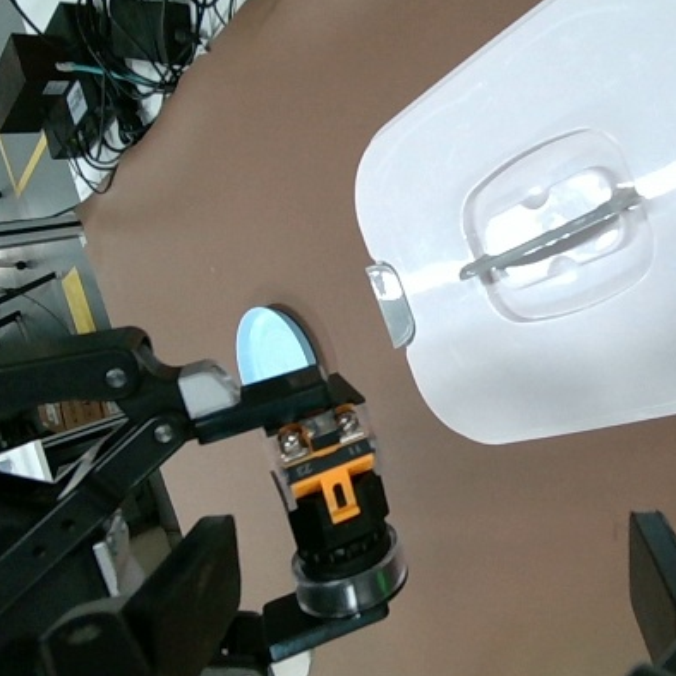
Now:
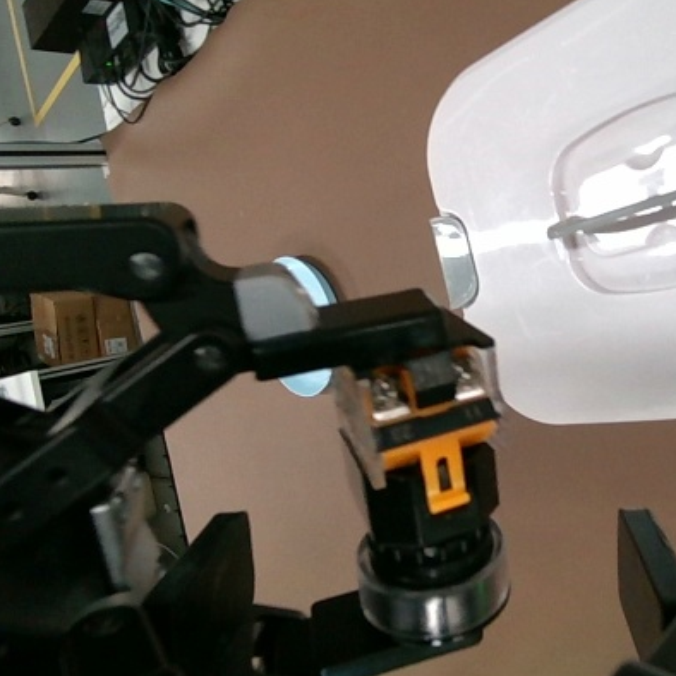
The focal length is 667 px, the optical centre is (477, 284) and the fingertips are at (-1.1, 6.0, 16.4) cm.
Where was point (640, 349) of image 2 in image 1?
[556, 368]
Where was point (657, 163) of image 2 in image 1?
[548, 202]
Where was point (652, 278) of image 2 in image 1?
[558, 305]
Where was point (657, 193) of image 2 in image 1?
[550, 228]
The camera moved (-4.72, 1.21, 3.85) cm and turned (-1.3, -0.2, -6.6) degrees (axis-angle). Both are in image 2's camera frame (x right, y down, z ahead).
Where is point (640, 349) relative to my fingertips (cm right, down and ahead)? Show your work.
Same point in image 1: (556, 368)
Lens distortion: small
Without the rotation = (556, 368) rotated by (1.3, 0.2, 6.6) degrees = (549, 361)
Shift in x = 549 - 640 = -91 px
Pixels from centre = 549 - 477 = 72 px
Depth = (focal length * move right - pixels from centre * move ahead) / shift = (667 * (-4.72) - 72 * 3.85) / (-91) = (-3148.24 - 277.2) / (-91) = -3425.44 / (-91) = 37.6 cm
Right of the camera = (x - centre x) * depth / focal length = (640 - 477) * 37.6 / 667 = 9.2 cm
Down from the camera = (y - centre y) * depth / focal length = (349 - 284) * 37.6 / 667 = 3.7 cm
From the fingertips = (right, down, depth) - fingertips = (9.2, 3.7, 37.6) - (-1.1, 6.0, 16.4) = (10.3, -2.3, 21.2) cm
Would closing now pinch that exact spot? no
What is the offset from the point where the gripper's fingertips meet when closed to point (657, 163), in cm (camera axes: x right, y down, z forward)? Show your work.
Same point in image 1: (548, 202)
Lens distortion: small
Without the rotation = (548, 202) rotated by (1.3, 0.2, 6.6) degrees = (560, 195)
Shift in x = 560 - 657 = -97 px
Pixels from centre = 560 - 477 = 83 px
Depth = (focal length * move right - pixels from centre * move ahead) / shift = (667 * (-4.72) - 83 * 3.85) / (-97) = (-3148.24 - 319.55) / (-97) = -3467.79 / (-97) = 35.8 cm
Right of the camera = (x - centre x) * depth / focal length = (657 - 477) * 35.8 / 667 = 9.7 cm
Down from the camera = (y - centre y) * depth / focal length = (163 - 284) * 35.8 / 667 = -6.5 cm
From the fingertips = (right, down, depth) - fingertips = (9.7, -6.5, 35.8) - (-1.1, 6.0, 16.4) = (10.8, -12.5, 19.4) cm
Would closing now pinch that exact spot? no
